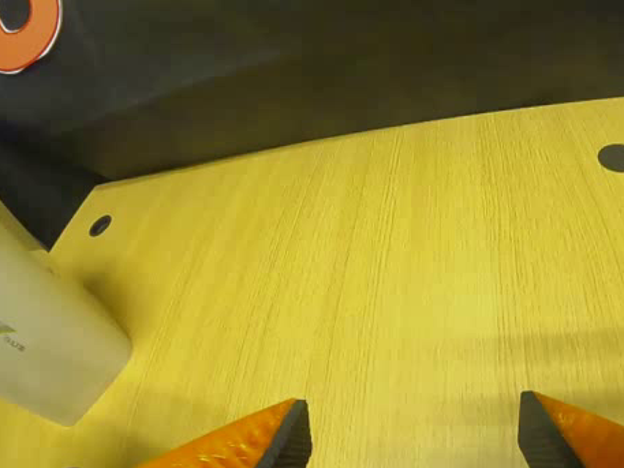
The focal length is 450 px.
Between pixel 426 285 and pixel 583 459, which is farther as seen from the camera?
pixel 426 285

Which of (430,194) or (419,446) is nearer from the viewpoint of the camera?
(419,446)

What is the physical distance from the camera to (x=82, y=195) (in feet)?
2.99

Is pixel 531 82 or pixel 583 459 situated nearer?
pixel 583 459

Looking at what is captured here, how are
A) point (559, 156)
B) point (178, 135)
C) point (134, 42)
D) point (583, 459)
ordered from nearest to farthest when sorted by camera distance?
point (583, 459)
point (559, 156)
point (134, 42)
point (178, 135)

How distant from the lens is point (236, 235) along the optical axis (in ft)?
1.94

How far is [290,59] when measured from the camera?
55.6cm

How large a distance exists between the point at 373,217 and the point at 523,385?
0.28 metres

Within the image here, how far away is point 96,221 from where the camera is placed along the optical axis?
0.80m

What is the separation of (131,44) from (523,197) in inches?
23.51

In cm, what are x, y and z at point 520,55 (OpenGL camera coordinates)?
(26.3, 26.7, -47.8)

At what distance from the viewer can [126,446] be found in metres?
0.42

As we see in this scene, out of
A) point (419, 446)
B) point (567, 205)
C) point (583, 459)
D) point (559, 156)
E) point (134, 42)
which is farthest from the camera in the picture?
point (134, 42)

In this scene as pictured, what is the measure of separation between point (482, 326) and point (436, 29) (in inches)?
15.91

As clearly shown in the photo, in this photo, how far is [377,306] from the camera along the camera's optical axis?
42.7cm

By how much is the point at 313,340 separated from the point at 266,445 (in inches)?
12.09

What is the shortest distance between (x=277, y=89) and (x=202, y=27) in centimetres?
15.2

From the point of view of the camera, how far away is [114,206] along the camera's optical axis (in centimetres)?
81.0

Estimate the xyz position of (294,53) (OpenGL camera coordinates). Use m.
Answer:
(-0.034, 0.272, -0.547)

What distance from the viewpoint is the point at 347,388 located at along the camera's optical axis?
14.80 inches

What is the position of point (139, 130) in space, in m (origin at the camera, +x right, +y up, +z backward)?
(-0.307, 0.194, -0.704)

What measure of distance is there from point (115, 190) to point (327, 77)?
0.55 meters

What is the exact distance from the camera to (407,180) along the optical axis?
0.54 metres
